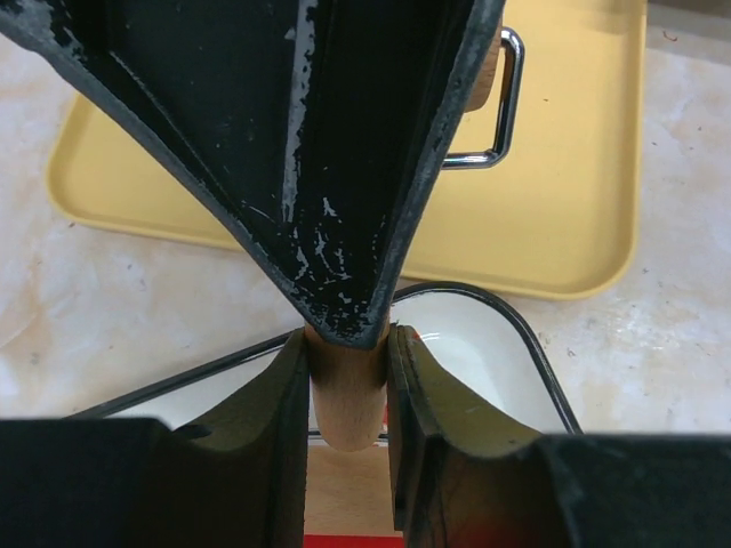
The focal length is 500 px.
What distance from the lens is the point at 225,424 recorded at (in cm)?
7.8

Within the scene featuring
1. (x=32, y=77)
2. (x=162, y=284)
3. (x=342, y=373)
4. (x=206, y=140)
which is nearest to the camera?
(x=206, y=140)

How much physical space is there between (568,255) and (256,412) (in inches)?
7.78

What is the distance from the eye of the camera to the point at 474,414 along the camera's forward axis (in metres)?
0.087

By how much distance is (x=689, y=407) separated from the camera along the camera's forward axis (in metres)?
0.218

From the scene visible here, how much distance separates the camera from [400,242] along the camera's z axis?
0.298 ft

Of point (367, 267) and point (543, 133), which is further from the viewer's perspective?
point (543, 133)

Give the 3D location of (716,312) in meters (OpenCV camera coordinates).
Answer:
(0.163, 0.018, 0.229)

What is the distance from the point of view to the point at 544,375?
0.211 metres

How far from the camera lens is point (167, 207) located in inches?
10.51

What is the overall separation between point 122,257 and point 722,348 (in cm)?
29.9

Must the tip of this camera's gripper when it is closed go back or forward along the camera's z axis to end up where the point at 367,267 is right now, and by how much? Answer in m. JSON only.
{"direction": "back", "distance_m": 0.053}

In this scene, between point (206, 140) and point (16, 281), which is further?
point (16, 281)

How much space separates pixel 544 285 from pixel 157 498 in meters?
0.226

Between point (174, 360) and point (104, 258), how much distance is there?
0.072 metres

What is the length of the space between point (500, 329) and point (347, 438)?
10.0 cm

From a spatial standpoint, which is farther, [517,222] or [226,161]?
[517,222]

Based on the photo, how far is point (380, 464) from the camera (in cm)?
19.6

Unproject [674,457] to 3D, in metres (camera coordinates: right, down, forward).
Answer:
(0.021, 0.013, 0.034)

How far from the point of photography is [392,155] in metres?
0.078

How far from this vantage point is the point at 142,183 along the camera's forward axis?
273 millimetres

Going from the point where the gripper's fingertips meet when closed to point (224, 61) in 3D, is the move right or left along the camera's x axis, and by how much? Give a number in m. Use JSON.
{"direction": "left", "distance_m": 0.018}

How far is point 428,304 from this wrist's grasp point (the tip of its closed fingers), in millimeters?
88

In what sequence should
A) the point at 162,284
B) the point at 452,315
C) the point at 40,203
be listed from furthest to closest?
1. the point at 40,203
2. the point at 162,284
3. the point at 452,315

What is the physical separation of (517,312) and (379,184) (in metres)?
0.173

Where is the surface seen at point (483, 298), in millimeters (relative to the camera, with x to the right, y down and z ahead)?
(54, 11, 225)

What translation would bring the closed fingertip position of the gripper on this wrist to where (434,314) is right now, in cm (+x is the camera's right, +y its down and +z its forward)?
(3.5, 0.0, 8.5)
